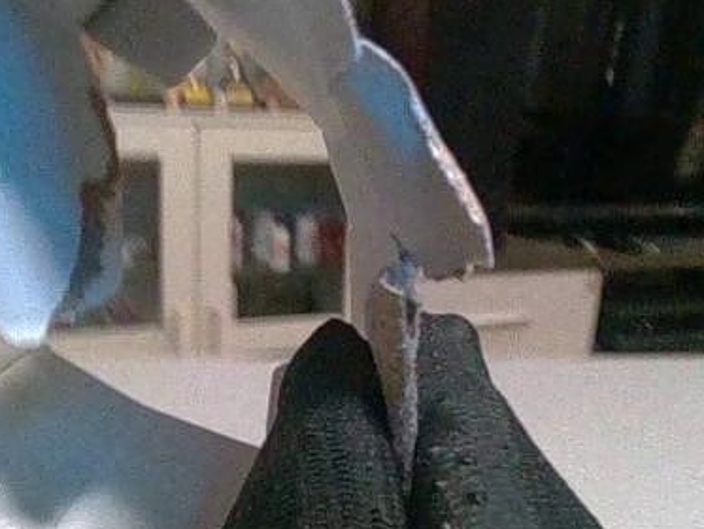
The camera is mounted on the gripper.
Operator: camera to the spot at pixel (365,429) distance pls
Reply in plain English.
Robot: Somewhere near 67 millimeters.
Operator: camera to the spot at pixel (318,403) distance pls
Reply in plain English.
Robot: Somewhere near 70 millimeters.
Operator: camera to the spot at pixel (31,380) distance pls
Reply in plain English.
Robot: Somewhere near 116 millimeters.
Operator: camera to the spot at pixel (474,358) distance pls
Reply in plain English.
Robot: Somewhere near 81 millimeters.
Operator: camera to the spot at pixel (10,142) distance pls
Reply in plain English.
Robot: Somewhere near 100 millimeters.
